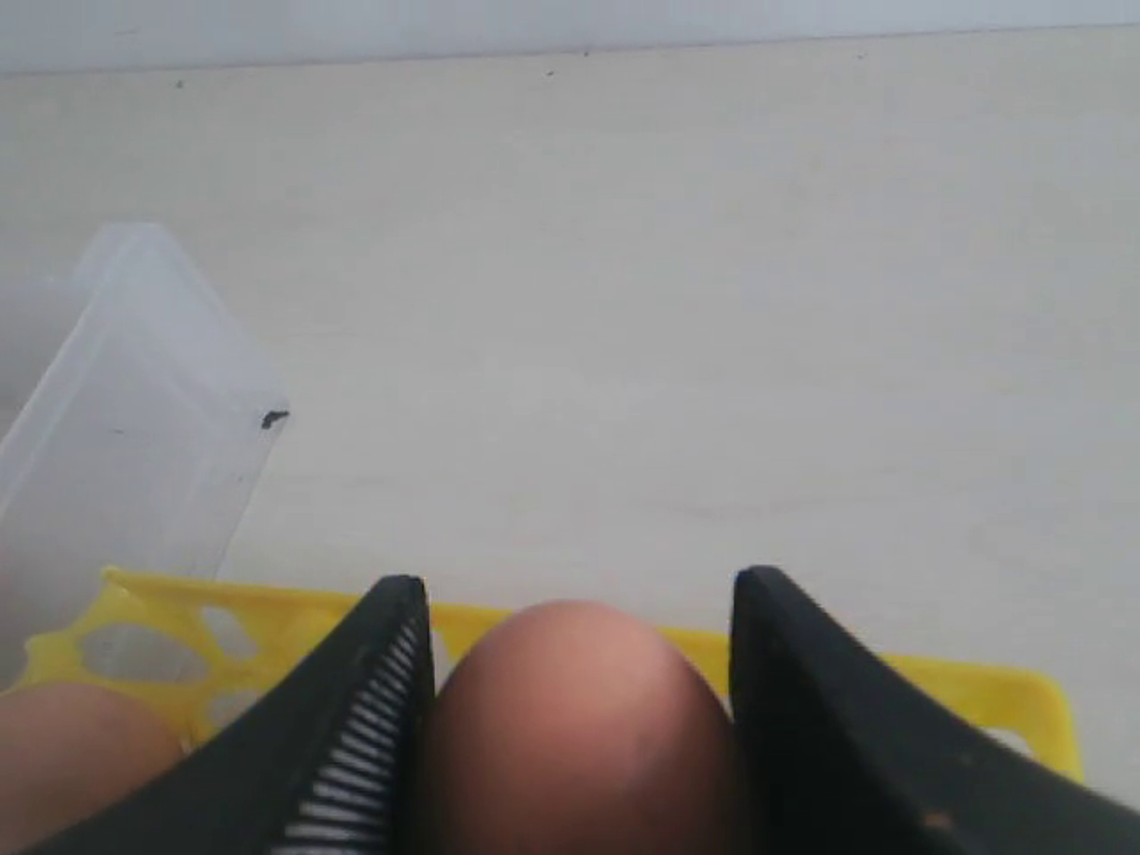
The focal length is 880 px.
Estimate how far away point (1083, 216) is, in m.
0.259
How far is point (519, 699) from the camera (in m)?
0.105
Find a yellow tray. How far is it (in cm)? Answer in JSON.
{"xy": [1019, 702], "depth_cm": 15.7}
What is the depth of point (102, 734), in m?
0.142
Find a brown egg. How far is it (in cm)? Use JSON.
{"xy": [576, 738], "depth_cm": 10.0}
